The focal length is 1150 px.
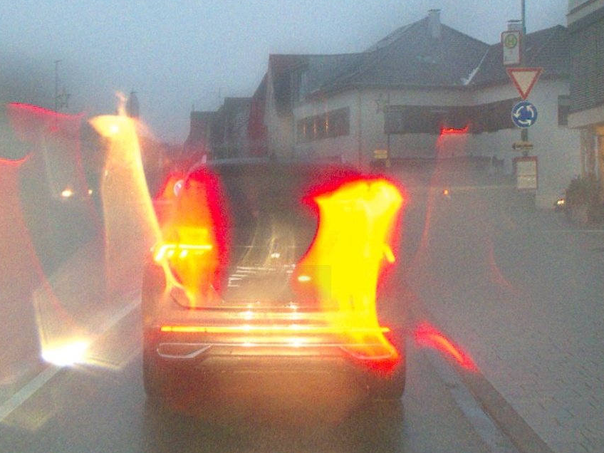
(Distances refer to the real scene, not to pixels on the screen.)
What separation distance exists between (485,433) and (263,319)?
58.9 inches

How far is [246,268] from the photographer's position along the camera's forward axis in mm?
7249

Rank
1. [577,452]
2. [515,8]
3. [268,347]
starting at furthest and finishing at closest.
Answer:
[515,8], [268,347], [577,452]

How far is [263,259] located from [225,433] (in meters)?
1.05

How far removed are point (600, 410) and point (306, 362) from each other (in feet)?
6.35

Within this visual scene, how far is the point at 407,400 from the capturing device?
24.8 ft

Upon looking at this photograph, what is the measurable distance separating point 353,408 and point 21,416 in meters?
2.14

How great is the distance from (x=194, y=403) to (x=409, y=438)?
1.38 metres

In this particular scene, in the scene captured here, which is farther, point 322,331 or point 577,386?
point 577,386

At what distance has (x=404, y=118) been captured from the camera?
242 ft

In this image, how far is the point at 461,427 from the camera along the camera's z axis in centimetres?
715

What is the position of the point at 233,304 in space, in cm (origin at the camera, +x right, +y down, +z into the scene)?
(-43, 46, 720)

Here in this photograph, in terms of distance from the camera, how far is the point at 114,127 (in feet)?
95.4

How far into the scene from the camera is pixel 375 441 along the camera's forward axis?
272 inches

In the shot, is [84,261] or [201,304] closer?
[201,304]

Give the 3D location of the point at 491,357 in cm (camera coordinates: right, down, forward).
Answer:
(156, 103, 973)

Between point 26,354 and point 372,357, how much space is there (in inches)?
157

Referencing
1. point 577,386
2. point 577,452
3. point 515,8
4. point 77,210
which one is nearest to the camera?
point 577,452

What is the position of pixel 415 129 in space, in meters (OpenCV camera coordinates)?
(7.20, -5.86, 73.76)

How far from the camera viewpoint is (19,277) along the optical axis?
54.9 feet

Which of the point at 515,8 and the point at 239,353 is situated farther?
the point at 515,8

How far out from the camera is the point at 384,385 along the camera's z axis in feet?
24.0

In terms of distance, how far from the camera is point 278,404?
290 inches
